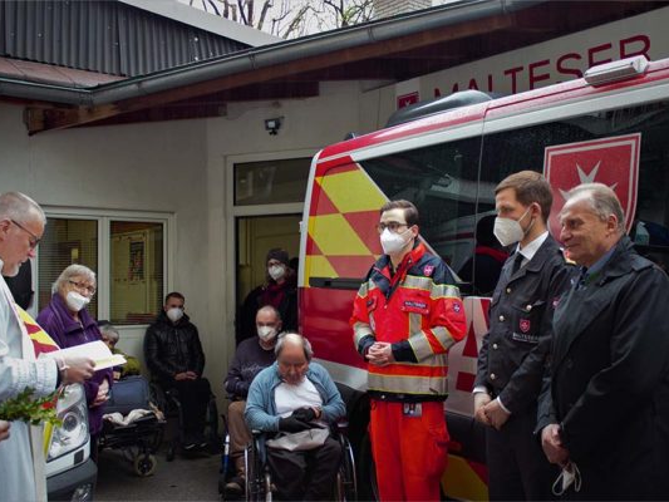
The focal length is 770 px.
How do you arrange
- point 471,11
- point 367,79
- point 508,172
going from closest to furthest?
point 508,172 < point 471,11 < point 367,79

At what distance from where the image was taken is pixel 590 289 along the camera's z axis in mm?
2867

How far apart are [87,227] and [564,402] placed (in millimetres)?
6365

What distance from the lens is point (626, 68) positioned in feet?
10.7

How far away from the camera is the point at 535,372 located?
3.15m

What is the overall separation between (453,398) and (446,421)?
0.13 metres

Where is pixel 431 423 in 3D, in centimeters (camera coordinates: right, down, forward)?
(49, 88, 393)

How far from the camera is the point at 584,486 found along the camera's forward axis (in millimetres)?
2829

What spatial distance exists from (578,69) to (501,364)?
316 cm

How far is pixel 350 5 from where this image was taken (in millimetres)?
16638

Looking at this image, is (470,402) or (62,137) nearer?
(470,402)

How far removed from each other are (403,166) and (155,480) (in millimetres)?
3655

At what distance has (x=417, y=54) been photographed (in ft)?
21.4

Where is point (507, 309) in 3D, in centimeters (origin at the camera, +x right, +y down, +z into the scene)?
(75, 25, 334)

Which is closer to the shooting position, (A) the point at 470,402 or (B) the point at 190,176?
(A) the point at 470,402

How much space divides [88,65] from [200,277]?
2661mm

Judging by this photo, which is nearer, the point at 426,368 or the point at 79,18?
the point at 426,368

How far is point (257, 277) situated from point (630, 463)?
6463mm

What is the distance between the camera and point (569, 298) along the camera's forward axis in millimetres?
2985

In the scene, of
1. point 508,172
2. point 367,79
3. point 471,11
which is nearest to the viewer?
point 508,172

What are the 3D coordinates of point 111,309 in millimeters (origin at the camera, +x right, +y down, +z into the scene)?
(-2386, 624, 8295)

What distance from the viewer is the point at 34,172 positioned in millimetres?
7658

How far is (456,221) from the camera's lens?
4.16 meters
